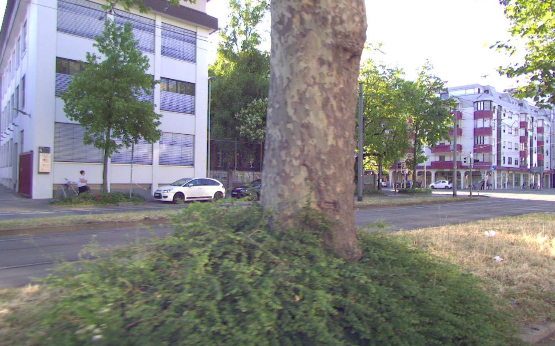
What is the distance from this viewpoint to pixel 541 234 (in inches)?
295

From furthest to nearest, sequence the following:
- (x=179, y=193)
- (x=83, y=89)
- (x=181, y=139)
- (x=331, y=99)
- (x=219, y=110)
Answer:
(x=219, y=110) → (x=181, y=139) → (x=179, y=193) → (x=83, y=89) → (x=331, y=99)

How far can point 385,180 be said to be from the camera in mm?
71813

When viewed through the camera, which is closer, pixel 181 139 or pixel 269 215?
pixel 269 215

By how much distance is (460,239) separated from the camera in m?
6.99

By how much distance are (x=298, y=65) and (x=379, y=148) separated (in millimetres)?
33414

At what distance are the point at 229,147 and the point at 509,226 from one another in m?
25.1

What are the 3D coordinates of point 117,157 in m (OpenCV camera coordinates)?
(-10.42, -0.95, 23.64)

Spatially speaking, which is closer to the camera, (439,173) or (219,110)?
(219,110)

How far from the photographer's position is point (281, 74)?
320 cm

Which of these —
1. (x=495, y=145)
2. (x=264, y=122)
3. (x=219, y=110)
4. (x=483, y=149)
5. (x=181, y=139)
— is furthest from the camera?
(x=495, y=145)

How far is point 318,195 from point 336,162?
314 mm

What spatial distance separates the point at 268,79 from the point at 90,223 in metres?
8.77

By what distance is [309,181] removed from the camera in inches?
121

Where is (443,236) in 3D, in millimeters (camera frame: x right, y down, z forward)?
(3196, 1170, 7121)

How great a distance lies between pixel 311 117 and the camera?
312 centimetres

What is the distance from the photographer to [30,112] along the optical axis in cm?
2108

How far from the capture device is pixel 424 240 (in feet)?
22.6

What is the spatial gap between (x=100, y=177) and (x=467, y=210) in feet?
68.2

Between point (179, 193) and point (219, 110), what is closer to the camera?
point (179, 193)

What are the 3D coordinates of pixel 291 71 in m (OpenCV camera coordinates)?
(0.12, -0.84, 3.13)

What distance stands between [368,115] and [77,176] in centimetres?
2213

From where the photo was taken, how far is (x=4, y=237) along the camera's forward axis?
8647 mm
